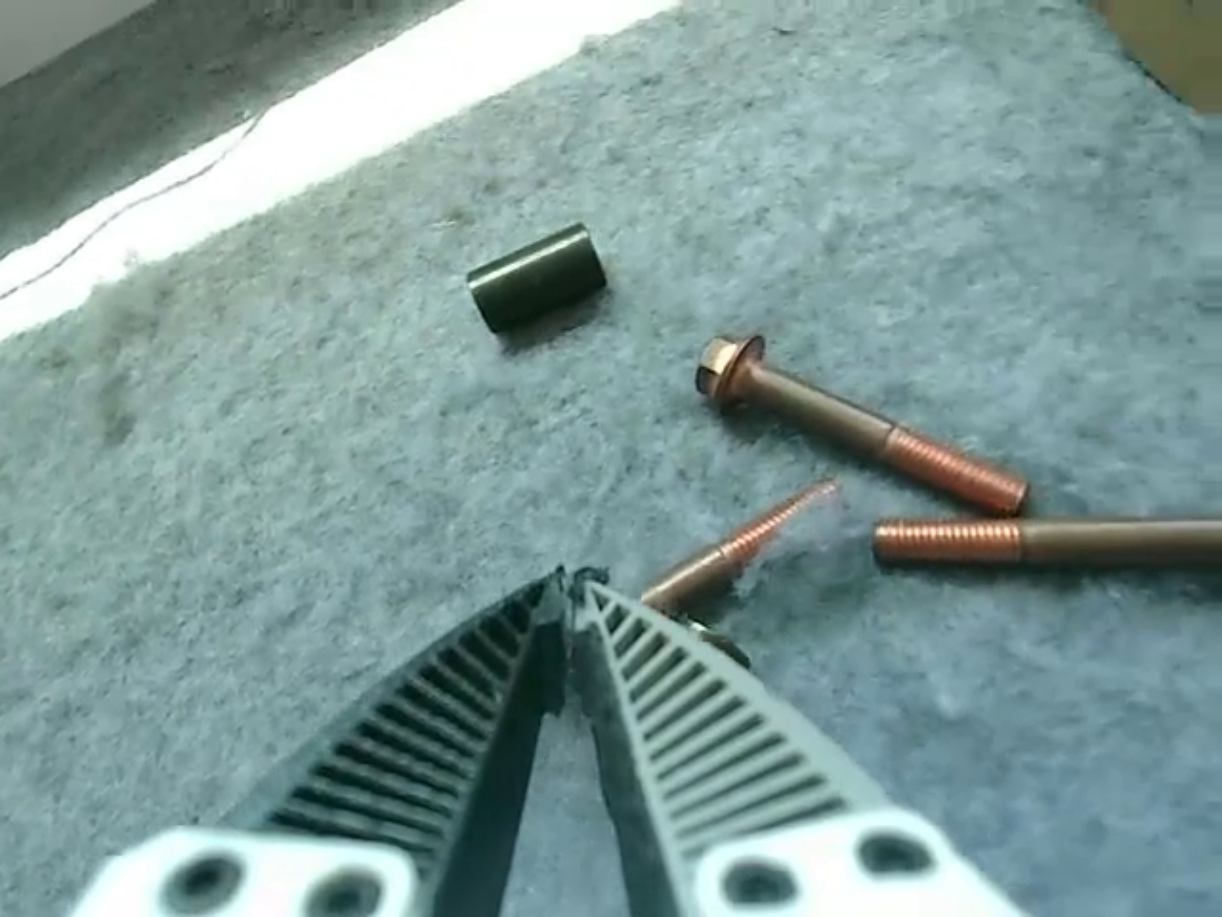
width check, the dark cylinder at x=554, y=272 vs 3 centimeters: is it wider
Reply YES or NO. NO
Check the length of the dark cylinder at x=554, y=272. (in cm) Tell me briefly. Probably 3.4 centimeters.
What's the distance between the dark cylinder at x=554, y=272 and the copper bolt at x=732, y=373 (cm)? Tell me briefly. Estimated: 5.8 centimeters.
